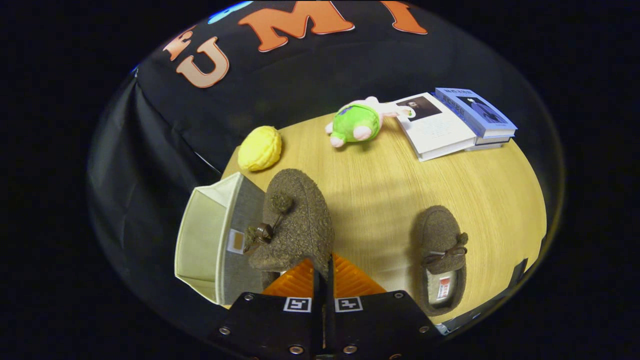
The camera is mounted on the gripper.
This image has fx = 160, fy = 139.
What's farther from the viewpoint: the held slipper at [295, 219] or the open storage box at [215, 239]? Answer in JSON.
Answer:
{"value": "open storage box"}
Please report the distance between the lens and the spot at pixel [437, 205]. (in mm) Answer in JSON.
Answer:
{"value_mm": 223}
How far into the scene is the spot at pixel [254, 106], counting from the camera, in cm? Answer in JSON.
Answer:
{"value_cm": 59}
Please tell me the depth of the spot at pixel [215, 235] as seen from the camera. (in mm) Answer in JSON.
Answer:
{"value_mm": 331}
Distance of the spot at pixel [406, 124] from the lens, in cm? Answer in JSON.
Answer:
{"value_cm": 37}
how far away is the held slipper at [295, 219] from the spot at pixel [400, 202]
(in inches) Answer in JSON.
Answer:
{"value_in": 10}
